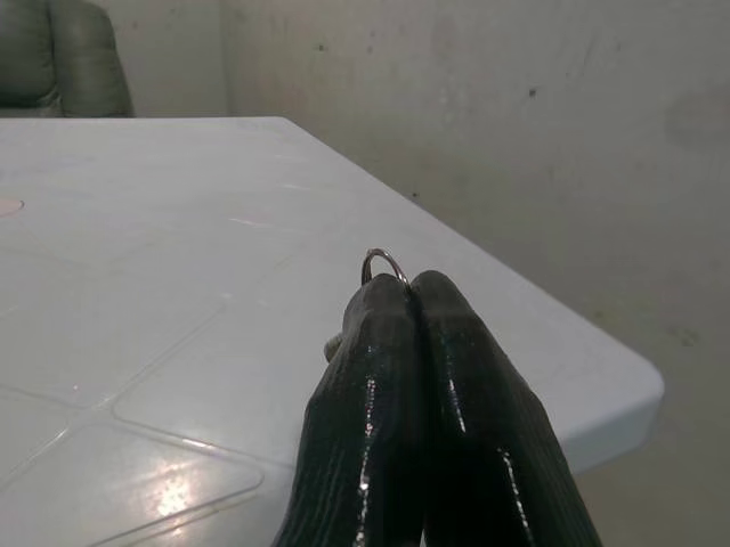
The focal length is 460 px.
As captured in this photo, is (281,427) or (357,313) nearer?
(357,313)

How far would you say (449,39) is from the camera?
0.623m

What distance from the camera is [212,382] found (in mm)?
235

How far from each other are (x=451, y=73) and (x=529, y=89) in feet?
0.518

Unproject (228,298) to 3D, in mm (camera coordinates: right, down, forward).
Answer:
(-87, 20, 307)

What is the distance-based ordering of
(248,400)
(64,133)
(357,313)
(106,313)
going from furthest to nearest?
(64,133) → (106,313) → (248,400) → (357,313)

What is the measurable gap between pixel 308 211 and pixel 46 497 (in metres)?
0.318

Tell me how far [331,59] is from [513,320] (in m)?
0.747

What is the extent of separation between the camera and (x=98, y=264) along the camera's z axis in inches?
13.16

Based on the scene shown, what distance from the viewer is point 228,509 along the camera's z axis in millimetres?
176

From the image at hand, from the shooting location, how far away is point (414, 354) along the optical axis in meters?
0.070

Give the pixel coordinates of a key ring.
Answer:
(383,261)

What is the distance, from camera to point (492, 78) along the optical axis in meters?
0.554

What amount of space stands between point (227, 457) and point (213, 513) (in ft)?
0.081

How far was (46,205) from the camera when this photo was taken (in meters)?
0.428

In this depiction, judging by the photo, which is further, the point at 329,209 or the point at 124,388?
the point at 329,209

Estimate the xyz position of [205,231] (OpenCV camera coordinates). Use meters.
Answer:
(-0.132, -0.030, 0.396)

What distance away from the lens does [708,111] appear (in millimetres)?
357
